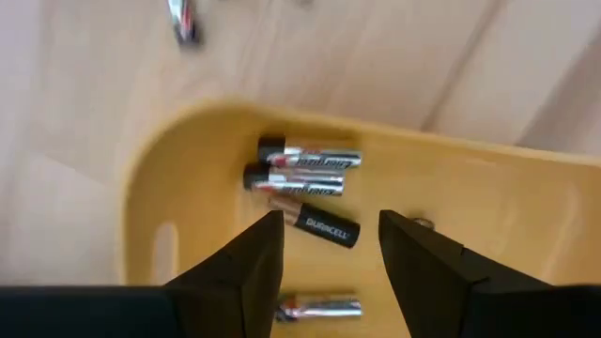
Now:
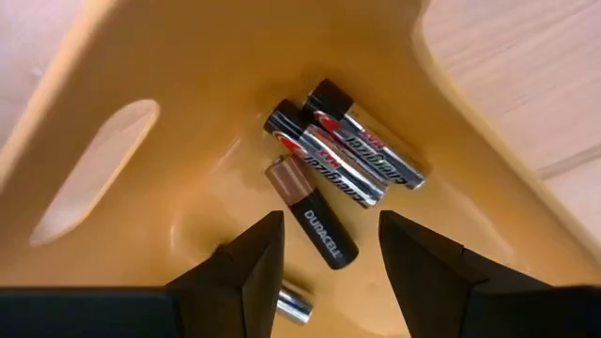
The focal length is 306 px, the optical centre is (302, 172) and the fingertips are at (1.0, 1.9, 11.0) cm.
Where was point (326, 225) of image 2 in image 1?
[325, 221]
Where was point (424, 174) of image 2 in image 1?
[357, 148]
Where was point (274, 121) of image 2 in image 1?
[248, 181]
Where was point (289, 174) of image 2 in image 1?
[281, 206]
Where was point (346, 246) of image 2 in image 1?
[348, 227]
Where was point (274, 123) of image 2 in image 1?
[248, 182]
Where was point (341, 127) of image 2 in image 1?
[288, 157]
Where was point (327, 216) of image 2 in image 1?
[321, 215]
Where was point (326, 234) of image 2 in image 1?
[329, 226]
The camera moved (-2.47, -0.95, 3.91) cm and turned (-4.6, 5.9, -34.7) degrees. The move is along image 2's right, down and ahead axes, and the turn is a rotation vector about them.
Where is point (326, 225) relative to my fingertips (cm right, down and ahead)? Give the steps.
Same point in image 1: (325, 221)
Lens distortion: small
Corrected for the turn = (325, 221) rotated by (4.6, -5.9, 34.7) degrees = (271, 193)
Shift in x = 271 - 326 = -55 px
Pixels from centre = 271 - 302 = -31 px
Depth = (focal length * move right - pixels from centre * move ahead) / shift = (306 * (-2.47) - (-31) * 3.91) / (-55) = (-755.82 - (-121.21)) / (-55) = -634.61 / (-55) = 11.5 cm
Right of the camera = (x - centre x) * depth / focal length = (326 - 302) * 11.5 / 306 = 0.9 cm
Down from the camera = (y - centre y) * depth / focal length = (225 - 172) * 11.5 / 306 = 2.0 cm
From the fingertips = (right, down, depth) - fingertips = (0.9, 2.0, 11.5) - (1.0, 1.9, 11.0) = (-0.1, 0.1, 0.5) cm
Between the fingers? yes
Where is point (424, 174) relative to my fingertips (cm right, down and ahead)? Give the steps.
Same point in image 1: (357, 148)
Lens distortion: small
Corrected for the turn = (357, 148) rotated by (4.6, -5.9, 34.7) degrees = (338, 151)
Shift in x = 338 - 424 = -86 px
Pixels from centre = 338 - 302 = 36 px
Depth = (focal length * move right - pixels from centre * move ahead) / shift = (306 * (-2.47) - 36 * 3.91) / (-86) = (-755.82 - 140.76) / (-86) = -896.58 / (-86) = 10.4 cm
Right of the camera = (x - centre x) * depth / focal length = (424 - 302) * 10.4 / 306 = 4.1 cm
Down from the camera = (y - centre y) * depth / focal length = (174 - 172) * 10.4 / 306 = 0.1 cm
From the fingertips = (right, down, depth) - fingertips = (4.1, 0.1, 10.4) - (1.0, 1.9, 11.0) = (3.1, -1.8, -0.6) cm
Between the fingers? no
